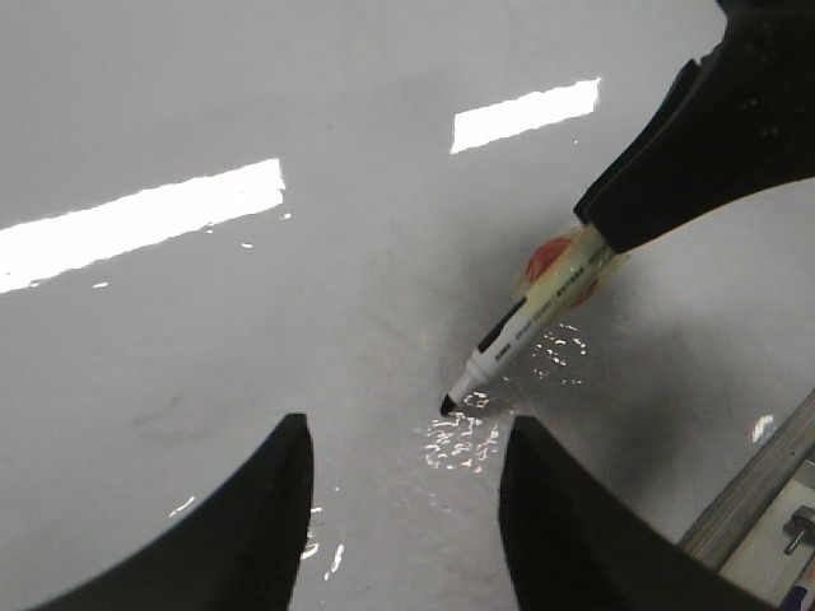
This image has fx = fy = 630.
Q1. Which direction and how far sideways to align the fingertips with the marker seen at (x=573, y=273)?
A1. right 6.7 centimetres

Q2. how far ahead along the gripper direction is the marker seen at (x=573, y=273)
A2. 13.4 centimetres

